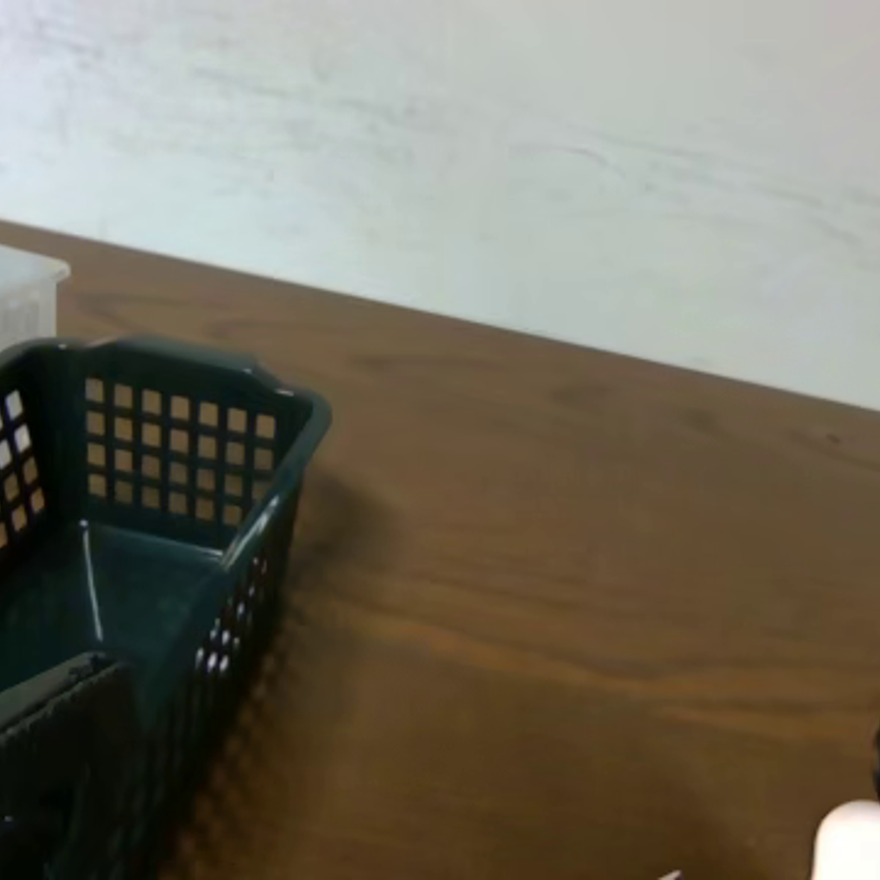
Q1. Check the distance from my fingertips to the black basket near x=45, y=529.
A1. Roughly 31.5 cm

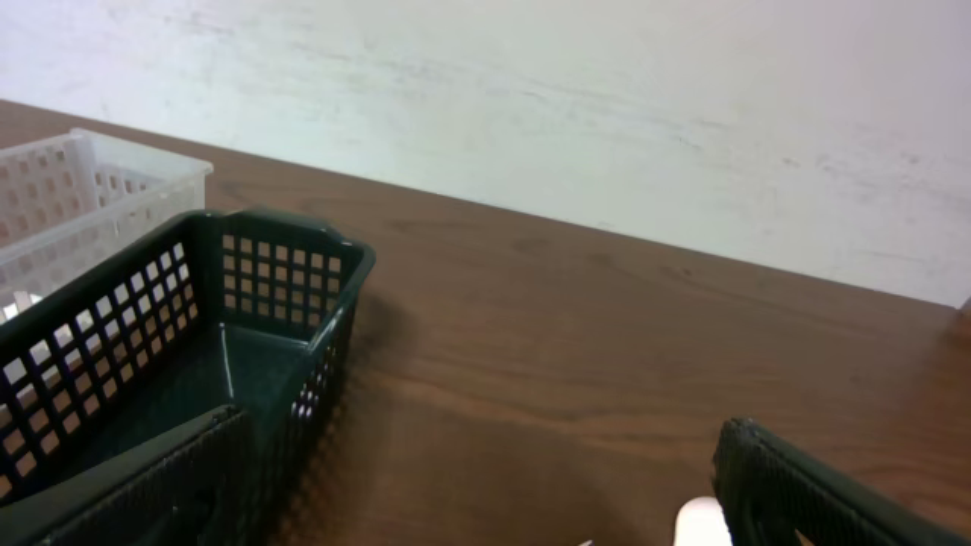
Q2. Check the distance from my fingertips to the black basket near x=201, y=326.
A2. Roughly 31.7 cm

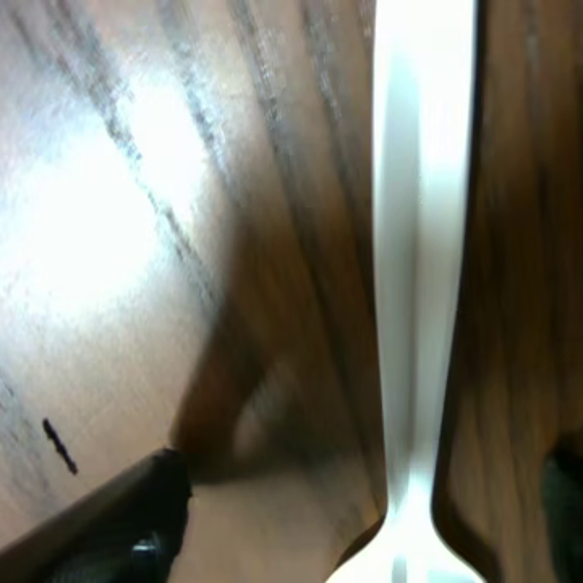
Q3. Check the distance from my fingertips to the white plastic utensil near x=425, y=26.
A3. Roughly 7.4 cm

